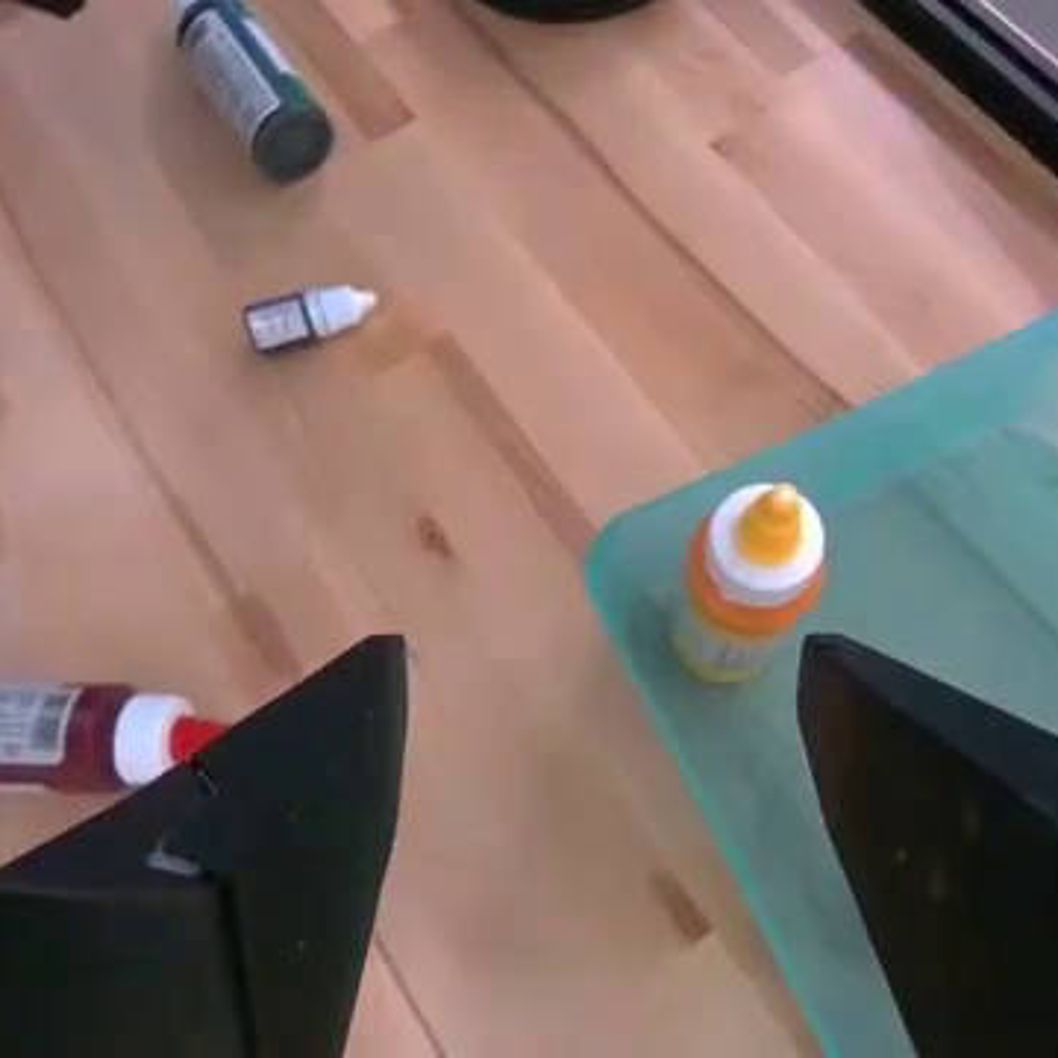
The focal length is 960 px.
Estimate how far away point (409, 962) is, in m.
0.290
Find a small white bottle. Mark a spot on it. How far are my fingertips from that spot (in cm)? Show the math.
Where the fingertips would meet: at (628, 690), depth: about 10.9 cm
Small white bottle: at (312, 312), depth: about 35.6 cm
Ahead = object depth - fingertip depth = 35.6 - 10.9 = 24.7 cm
Right of the fingertips: about -9.4 cm
Down from the fingertips: about -9.9 cm
Straight-line distance = sqrt(ahead^2 + right^2 + down^2) = sqrt(24.7^2 + (-9.4)^2 + (-9.9)^2) = 28.2 cm
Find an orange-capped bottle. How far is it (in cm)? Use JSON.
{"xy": [756, 548], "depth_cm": 22.2}
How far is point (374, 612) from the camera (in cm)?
33.0
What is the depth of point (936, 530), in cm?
32.6
